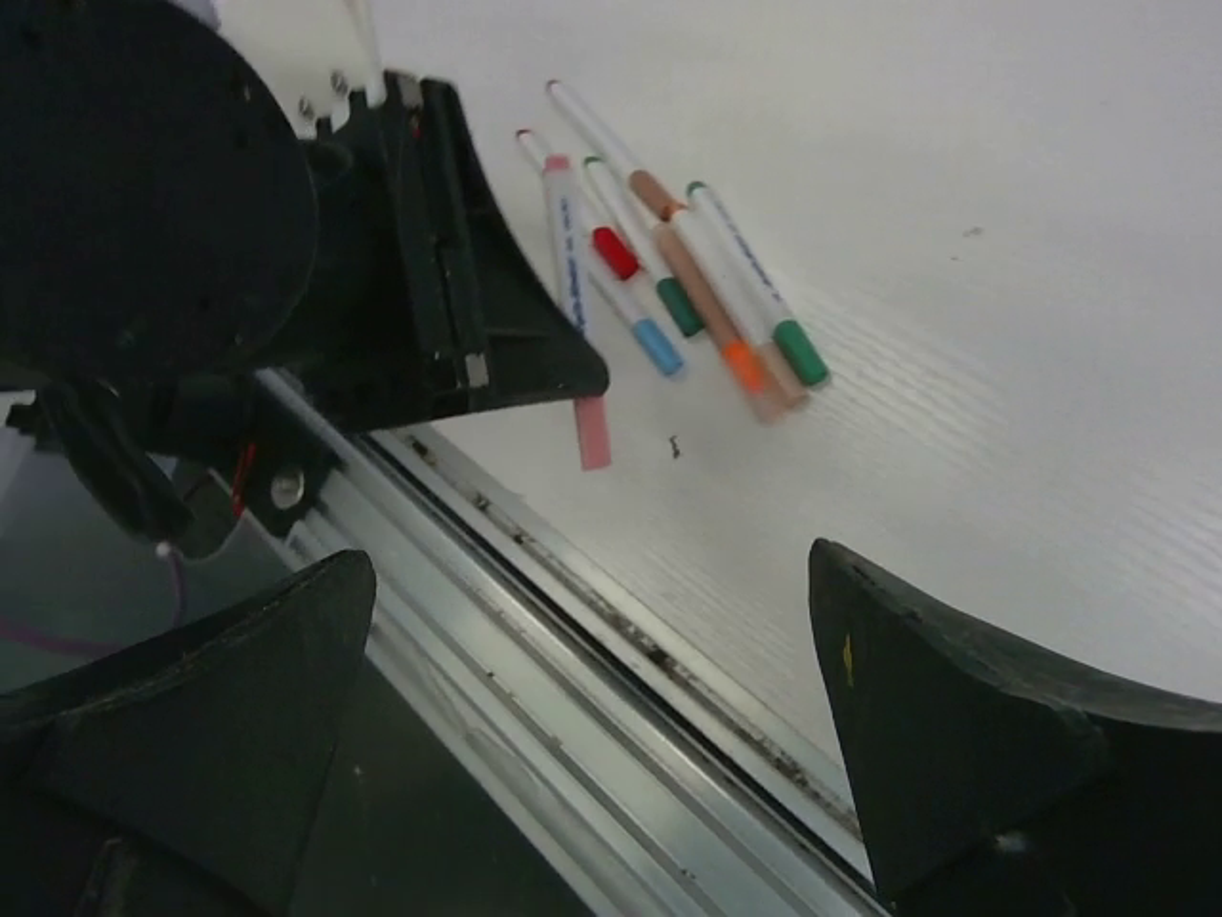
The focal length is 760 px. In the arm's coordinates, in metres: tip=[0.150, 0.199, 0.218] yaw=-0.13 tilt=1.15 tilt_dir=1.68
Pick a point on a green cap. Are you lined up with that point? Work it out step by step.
Green cap: at (791, 339)
Going straight down, the gripper lands at: (822, 598)
Error right in the image ≈ -0.003 m
Error up in the image ≈ 0.114 m
Image right, in the arm's axes = (cos(yaw), sin(yaw)) = (cos(-0.13), sin(-0.13)) = (0.992, -0.130)
Image up, in the arm's axes = (-sin(yaw), cos(yaw)) = (0.130, 0.992)
Move = error right × image right + error up × image up = -0.003 × (0.992, -0.130) + 0.114 × (0.130, 0.992) = (0.012, 0.113) m
Goal = tip + move = (0.150, 0.199) + (0.012, 0.113) = (0.162, 0.312) m
Distance to move = √(0.012² + 0.113²) = 0.114 m
Lined up (within 0.02 m)? 0.114 ≥ 0.02, so no
